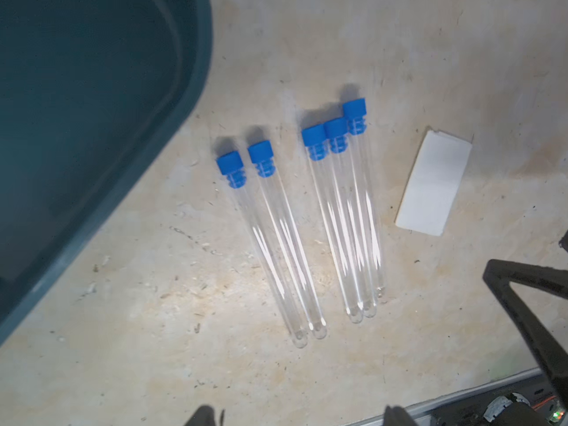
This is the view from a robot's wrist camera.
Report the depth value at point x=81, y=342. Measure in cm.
around 20.4 cm
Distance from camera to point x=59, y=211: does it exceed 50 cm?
no
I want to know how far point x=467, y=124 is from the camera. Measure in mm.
around 247 mm
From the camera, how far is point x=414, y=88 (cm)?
around 22.8 cm
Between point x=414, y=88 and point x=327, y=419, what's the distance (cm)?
around 29.0 cm
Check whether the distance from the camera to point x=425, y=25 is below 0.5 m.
yes
